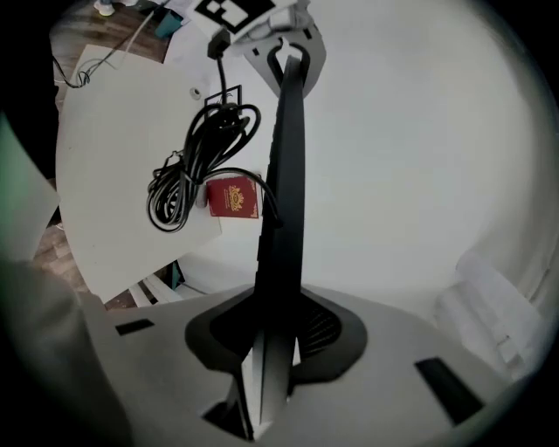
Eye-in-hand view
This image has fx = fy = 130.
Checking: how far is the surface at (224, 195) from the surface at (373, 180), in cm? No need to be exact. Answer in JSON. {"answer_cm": 63}
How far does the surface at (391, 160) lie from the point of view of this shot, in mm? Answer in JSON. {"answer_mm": 360}
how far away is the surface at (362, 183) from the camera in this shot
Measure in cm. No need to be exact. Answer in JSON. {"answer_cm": 43}
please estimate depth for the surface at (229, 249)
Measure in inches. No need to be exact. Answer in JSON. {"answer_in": 31}
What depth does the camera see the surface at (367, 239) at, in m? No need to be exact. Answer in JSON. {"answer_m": 0.48}
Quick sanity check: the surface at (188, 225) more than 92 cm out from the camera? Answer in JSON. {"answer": false}
